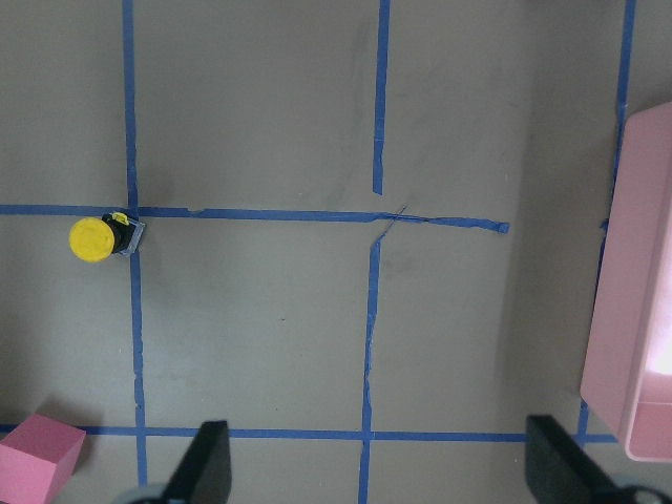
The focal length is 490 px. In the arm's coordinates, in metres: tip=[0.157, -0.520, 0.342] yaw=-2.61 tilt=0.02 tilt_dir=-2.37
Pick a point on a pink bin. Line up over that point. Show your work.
Pink bin: pixel (626, 387)
Where the gripper would land: (345, 278)
Error right in the image ≈ 0.246 m
Error up in the image ≈ -0.093 m
Image right, in the arm's axes = (cos(yaw), sin(yaw)) = (cos(-2.61), sin(-2.61)) = (-0.862, -0.507)
Image up, in the arm's axes = (-sin(yaw), cos(yaw)) = (0.507, -0.862)
Move = error right × image right + error up × image up = 0.246 × (-0.862, -0.507) + (-0.093) × (0.507, -0.862) = (-0.259, -0.045) m
Goal = tip + move = (0.157, -0.520) + (-0.259, -0.045) = (-0.102, -0.565) m
Length of the move = √((-0.259)² + (-0.045)²) = 0.263 m
Lined up already (within 0.02 m)? 0.263 ≥ 0.02, so no
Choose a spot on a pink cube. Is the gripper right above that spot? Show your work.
Pink cube: pixel (40, 450)
Where the gripper would land: (345, 278)
Error right in the image ≈ -0.297 m
Error up in the image ≈ -0.154 m
Image right, in the arm's axes = (cos(yaw), sin(yaw)) = (cos(-2.61), sin(-2.61)) = (-0.862, -0.507)
Image up, in the arm's axes = (-sin(yaw), cos(yaw)) = (0.507, -0.862)
Move = error right × image right + error up × image up = -0.297 × (-0.862, -0.507) + (-0.154) × (0.507, -0.862) = (0.178, 0.283) m
Goal = tip + move = (0.157, -0.520) + (0.178, 0.283) = (0.335, -0.237) m
Length of the move = √(0.178² + 0.283²) = 0.334 m
Lined up (within 0.02 m)? 0.334 ≥ 0.02, so no
